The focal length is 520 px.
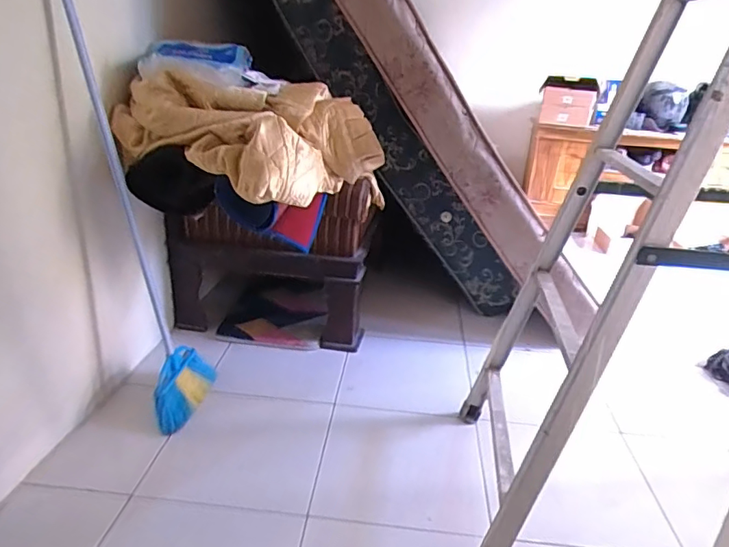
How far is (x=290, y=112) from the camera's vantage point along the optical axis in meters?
1.332

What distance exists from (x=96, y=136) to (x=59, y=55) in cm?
19.3

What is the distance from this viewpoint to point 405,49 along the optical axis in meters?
1.457

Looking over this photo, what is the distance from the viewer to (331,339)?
1.748 metres

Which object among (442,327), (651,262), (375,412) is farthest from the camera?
(442,327)

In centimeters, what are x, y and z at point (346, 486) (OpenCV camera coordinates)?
(-4.2, 49.6, 122.0)

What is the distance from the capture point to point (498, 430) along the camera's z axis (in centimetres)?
115.2

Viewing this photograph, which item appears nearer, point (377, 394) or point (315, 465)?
point (315, 465)

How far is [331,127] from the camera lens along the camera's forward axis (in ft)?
4.674

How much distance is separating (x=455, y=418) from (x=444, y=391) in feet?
0.412

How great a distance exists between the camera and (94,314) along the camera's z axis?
4.471ft

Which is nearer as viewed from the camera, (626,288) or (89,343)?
(626,288)

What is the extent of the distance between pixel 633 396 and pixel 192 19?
5.722 feet

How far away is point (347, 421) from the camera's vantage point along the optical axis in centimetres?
143.7

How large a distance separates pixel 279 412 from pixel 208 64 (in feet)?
3.122

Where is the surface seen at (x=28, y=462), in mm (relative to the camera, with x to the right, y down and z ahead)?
(-765, 430, 1192)

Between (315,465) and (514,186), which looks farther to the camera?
(514,186)

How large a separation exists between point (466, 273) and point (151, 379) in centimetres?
112.4

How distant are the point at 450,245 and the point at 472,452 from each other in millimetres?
787

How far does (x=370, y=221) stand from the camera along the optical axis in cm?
163.5

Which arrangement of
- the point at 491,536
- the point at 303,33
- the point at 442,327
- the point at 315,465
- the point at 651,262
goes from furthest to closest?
1. the point at 442,327
2. the point at 303,33
3. the point at 315,465
4. the point at 491,536
5. the point at 651,262

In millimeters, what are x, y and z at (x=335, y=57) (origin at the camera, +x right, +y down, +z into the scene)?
(-93, -685, 1665)

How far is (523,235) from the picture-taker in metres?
1.618
